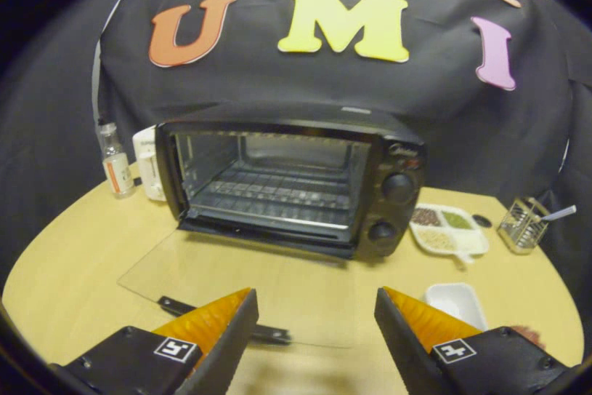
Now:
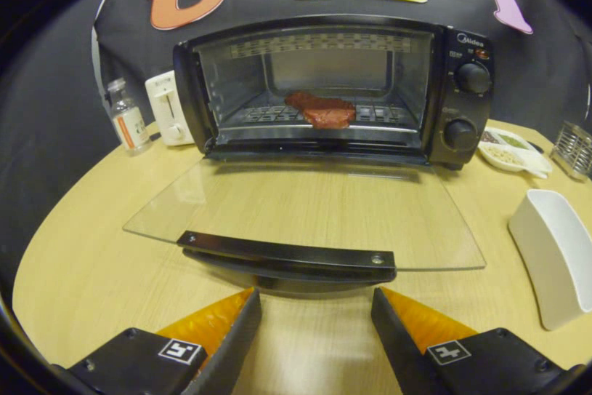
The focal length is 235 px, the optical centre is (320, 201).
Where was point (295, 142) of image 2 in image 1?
[249, 227]
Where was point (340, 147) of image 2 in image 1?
[283, 236]
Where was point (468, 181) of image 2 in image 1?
[392, 267]
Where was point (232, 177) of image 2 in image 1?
[198, 246]
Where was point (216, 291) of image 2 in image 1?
hidden
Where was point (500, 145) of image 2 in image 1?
[438, 228]
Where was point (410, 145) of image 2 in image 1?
[340, 239]
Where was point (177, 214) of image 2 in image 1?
[155, 274]
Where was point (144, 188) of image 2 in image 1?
[130, 240]
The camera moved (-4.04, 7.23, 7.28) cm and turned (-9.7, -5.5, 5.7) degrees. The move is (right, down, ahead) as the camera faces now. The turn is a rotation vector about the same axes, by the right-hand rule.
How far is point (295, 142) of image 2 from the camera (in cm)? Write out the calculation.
Same point in image 1: (249, 227)
Lens distortion: too large to triangulate
Depth by eye ≈ 25.4 cm
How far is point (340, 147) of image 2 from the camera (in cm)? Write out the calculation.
Same point in image 1: (283, 236)
Lens distortion: too large to triangulate
Depth by eye ≈ 25.1 cm
